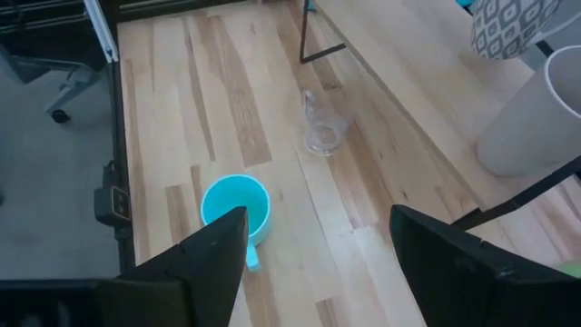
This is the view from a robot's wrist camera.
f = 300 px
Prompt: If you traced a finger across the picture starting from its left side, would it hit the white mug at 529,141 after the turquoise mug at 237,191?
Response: yes

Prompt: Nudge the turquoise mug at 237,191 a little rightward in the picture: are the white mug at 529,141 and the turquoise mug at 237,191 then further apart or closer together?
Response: closer together

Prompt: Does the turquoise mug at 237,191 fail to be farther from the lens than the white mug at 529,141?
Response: no

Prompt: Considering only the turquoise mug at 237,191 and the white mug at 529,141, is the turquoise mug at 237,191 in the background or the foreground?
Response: the background

